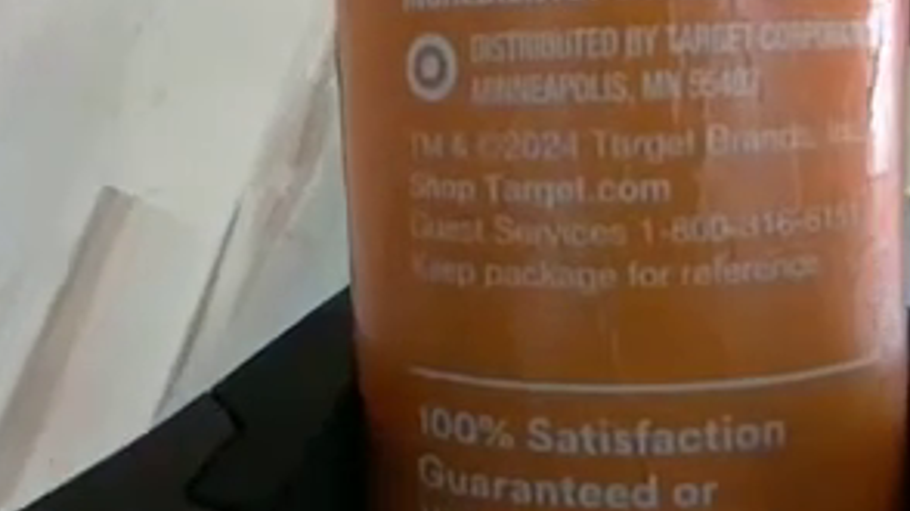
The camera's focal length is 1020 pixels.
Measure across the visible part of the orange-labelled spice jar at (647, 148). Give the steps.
True size ~ 3.8 cm
Endpoints: (348, 148), (902, 148)
Size in pixels = 902 - 348 = 554 px
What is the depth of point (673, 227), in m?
0.063
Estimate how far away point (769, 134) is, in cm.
6.3
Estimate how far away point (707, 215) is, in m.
0.063
